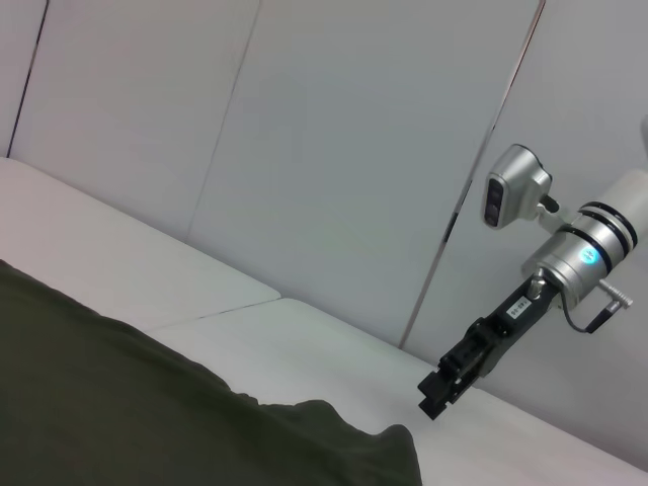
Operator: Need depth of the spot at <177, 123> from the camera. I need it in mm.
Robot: approx. 962 millimetres
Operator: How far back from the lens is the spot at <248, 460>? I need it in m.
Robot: approx. 0.420 metres
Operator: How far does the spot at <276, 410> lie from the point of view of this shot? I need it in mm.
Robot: approx. 498 millimetres
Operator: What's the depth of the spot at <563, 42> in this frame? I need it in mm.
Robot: approx. 765 millimetres
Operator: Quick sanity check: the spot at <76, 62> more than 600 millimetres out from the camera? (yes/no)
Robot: yes
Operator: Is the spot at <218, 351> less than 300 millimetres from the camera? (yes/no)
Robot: no
